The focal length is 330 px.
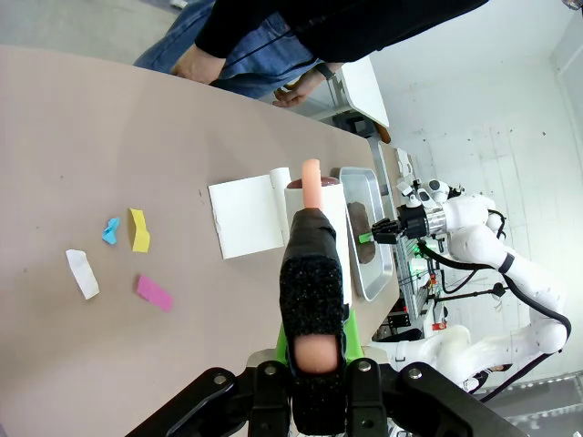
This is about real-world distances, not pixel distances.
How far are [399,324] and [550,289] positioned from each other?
5.064 ft

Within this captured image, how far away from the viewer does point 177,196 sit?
39.3 centimetres

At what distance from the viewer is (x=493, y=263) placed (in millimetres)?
688

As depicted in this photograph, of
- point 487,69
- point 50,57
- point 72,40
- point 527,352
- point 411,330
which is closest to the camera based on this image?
point 50,57

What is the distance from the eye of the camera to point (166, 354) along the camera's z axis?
1.094ft

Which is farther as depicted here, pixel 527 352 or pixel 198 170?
pixel 527 352

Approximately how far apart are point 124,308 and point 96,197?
117 millimetres

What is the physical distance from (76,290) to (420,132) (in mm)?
3735

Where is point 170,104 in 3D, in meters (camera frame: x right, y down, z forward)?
(-0.162, -0.160, 0.405)

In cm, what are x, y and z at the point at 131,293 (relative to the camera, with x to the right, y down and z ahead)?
(-16.7, 7.3, 31.4)

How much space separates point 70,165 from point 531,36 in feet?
12.370

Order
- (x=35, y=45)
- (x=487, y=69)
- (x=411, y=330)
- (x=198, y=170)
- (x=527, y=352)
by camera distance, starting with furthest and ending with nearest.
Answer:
1. (x=487, y=69)
2. (x=411, y=330)
3. (x=35, y=45)
4. (x=527, y=352)
5. (x=198, y=170)

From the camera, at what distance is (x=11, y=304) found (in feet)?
0.664

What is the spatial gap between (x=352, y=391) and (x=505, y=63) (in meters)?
4.028

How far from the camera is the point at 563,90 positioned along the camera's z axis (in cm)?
251.2

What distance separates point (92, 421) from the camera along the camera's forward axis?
236 mm

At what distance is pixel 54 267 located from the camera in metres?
0.246

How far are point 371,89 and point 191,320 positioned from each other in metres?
1.376

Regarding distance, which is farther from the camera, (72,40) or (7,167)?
(72,40)

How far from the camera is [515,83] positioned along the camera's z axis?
2.794 metres

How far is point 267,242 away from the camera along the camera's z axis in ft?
1.459

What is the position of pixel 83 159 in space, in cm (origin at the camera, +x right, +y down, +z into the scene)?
(-21.2, -6.5, 28.8)

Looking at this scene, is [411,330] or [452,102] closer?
[411,330]
